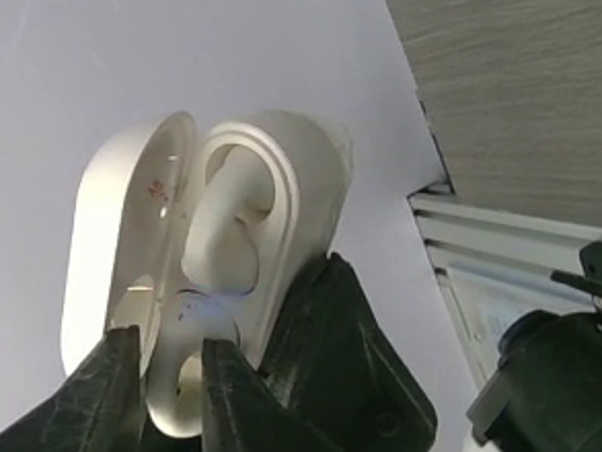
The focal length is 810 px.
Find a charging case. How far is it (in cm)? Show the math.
Position in the image: (196, 231)
Endpoints: (83, 178), (283, 300)
Size in pixels = √((283 - 83)² + (300 - 178)²) = 234 px
Physical size ≈ 4.1 cm
Depth = focal length · physical size / size in pixels = 810 · 4.1 / 234 = 14.2 cm
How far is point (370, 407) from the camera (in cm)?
19.0
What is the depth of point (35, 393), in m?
0.659
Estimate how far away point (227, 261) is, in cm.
14.1
